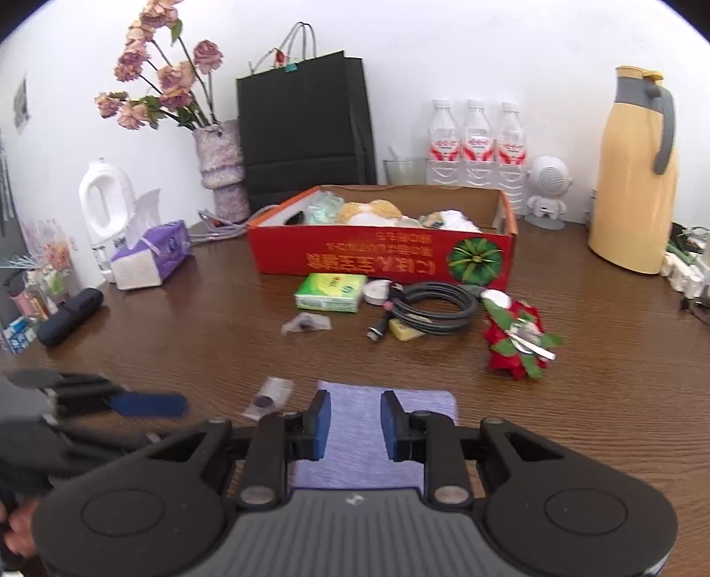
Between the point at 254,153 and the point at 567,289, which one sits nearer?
the point at 567,289

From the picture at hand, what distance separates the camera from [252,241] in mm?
408

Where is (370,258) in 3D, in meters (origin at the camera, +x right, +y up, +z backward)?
(0.015, 0.069, -0.367)

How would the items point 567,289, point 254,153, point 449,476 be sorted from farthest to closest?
point 254,153 → point 567,289 → point 449,476

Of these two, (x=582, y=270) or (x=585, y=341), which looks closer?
(x=585, y=341)

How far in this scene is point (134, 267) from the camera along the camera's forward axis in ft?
1.417

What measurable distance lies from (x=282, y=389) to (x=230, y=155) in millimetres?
572

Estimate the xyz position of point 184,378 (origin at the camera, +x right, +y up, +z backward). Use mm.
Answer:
(-159, -54, -273)

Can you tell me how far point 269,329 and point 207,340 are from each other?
0.070m

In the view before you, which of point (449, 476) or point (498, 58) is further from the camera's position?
point (498, 58)

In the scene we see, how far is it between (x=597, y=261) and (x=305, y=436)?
1.622 ft

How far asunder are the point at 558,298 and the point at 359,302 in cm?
22.4

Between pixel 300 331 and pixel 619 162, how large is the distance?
481mm

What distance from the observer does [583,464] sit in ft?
0.186

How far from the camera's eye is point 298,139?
538 millimetres

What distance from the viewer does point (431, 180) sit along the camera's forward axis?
1.850 ft

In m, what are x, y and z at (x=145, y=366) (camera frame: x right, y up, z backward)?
(-0.221, -0.049, -0.291)

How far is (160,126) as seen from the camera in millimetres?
695

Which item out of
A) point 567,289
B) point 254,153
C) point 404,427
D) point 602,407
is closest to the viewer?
point 404,427

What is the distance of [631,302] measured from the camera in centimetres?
29.8

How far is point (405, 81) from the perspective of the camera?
1.664ft

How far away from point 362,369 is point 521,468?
207mm

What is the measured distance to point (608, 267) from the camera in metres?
0.373
